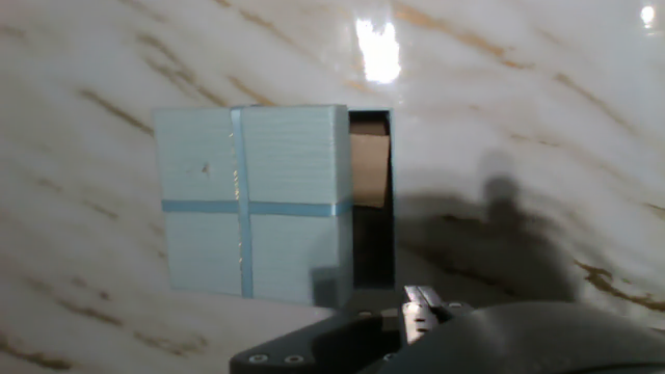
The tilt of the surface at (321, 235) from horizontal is 15 degrees.
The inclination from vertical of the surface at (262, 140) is 75 degrees.
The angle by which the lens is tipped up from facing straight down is 9 degrees.
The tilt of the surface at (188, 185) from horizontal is 15 degrees.
